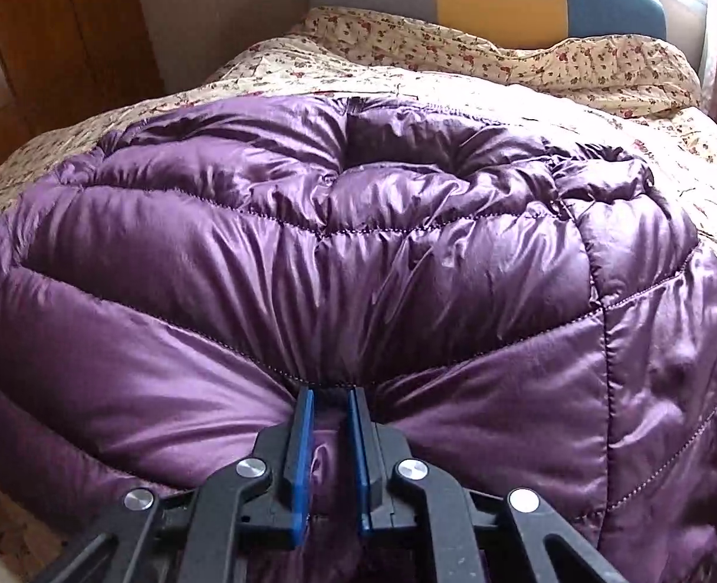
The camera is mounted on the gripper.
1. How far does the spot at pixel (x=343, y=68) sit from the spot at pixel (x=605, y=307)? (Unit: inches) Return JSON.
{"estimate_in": 30.3}
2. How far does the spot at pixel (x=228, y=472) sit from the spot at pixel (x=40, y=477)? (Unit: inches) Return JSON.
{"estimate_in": 3.6}
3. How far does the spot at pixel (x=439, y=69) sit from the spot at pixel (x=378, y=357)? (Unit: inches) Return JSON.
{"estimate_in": 40.4}
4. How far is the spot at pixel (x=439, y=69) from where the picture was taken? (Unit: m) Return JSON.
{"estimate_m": 0.886}
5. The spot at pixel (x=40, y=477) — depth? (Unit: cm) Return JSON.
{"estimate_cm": 8.3}
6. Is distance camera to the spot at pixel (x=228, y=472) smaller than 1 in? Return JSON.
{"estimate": false}
